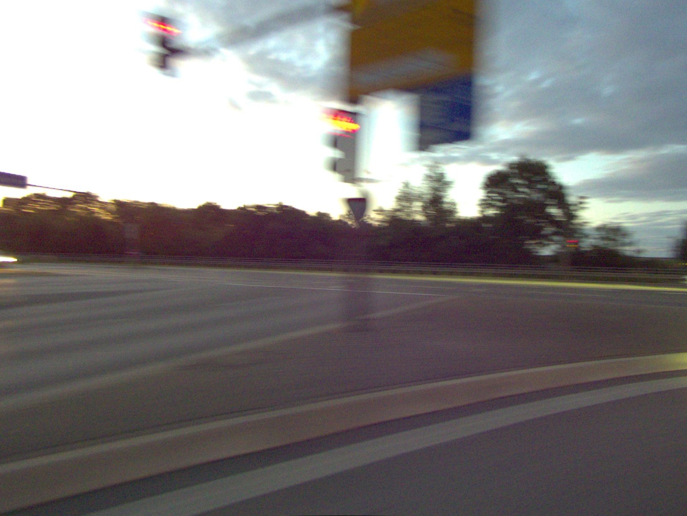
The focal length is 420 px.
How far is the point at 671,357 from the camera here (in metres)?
5.90

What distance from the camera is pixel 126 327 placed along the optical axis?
848cm

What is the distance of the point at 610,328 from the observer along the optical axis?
8.02 metres

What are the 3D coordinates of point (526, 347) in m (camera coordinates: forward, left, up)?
(6.15, -2.67, -1.25)

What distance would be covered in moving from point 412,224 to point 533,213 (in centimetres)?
1177

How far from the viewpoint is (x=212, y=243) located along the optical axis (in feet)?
178

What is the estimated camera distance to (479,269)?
38727 millimetres

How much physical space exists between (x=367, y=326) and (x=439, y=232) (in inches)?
1502

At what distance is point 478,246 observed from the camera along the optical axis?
149 ft

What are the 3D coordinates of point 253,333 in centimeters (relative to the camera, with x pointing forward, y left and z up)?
(777, 166, -134)

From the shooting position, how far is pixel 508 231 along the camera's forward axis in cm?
4075

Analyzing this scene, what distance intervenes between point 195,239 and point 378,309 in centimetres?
4738

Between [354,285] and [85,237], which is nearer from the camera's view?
[354,285]

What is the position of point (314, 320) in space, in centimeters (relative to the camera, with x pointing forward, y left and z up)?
(938, 63, -134)

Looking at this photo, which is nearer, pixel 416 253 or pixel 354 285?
pixel 354 285

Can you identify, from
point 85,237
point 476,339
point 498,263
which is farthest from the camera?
point 85,237

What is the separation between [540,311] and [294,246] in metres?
40.9

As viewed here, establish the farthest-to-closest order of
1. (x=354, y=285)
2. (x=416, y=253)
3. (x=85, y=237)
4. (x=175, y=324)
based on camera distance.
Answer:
(x=85, y=237) → (x=416, y=253) → (x=354, y=285) → (x=175, y=324)

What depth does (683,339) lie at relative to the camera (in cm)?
721

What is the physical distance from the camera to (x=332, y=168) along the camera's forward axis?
6827mm

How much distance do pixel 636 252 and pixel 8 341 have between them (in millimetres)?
55670

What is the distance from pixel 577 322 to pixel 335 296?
333 inches

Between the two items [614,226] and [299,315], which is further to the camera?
[614,226]
